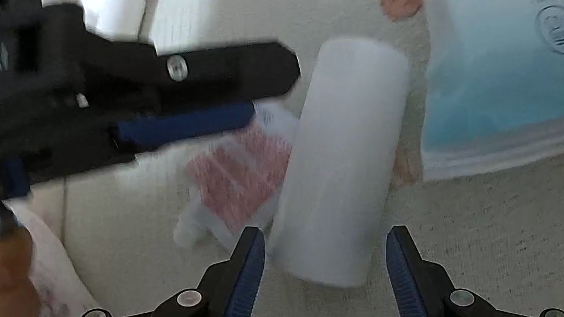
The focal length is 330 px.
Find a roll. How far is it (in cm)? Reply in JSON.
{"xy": [349, 96], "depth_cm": 14.1}
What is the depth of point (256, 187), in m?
0.187
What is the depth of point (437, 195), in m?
0.156
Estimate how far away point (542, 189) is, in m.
0.136
